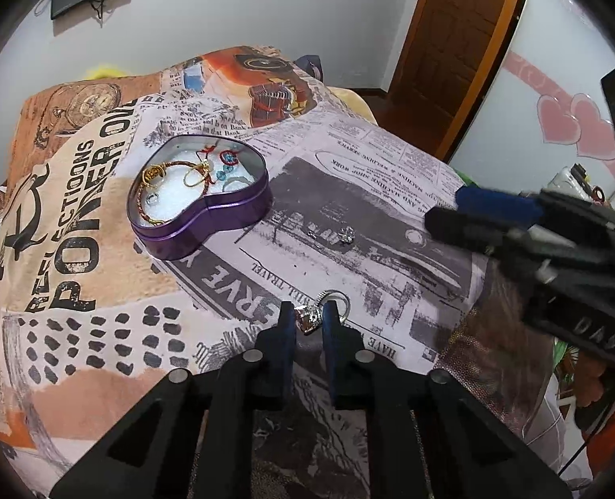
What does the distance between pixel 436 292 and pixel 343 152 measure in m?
0.151

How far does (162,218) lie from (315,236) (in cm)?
10.2

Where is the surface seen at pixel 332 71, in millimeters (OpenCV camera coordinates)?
(178, -1289, 1431)

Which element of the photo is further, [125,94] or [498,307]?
[125,94]

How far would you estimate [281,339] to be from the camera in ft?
0.297

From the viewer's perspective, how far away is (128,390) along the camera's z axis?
8.4 cm

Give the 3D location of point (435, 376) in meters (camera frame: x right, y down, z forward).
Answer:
(0.041, 0.041, 0.064)

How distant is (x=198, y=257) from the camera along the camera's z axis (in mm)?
149

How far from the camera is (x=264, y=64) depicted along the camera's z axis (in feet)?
1.561

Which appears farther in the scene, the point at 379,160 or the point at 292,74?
the point at 292,74

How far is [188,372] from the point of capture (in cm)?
6.7

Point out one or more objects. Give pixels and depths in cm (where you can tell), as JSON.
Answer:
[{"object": "wooden door", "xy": [442, 50]}, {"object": "purple heart-shaped tin", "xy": [198, 214], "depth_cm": 13.9}, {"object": "silver crystal earring", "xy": [310, 318], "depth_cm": 12.8}, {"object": "newspaper-print cloth", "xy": [390, 158], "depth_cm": 22.7}]

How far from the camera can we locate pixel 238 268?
145 mm

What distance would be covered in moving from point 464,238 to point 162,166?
0.201 metres

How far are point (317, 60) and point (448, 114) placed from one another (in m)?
1.011

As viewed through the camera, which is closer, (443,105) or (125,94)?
(125,94)

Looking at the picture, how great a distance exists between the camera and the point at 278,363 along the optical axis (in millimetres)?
78

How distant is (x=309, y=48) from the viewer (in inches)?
46.34
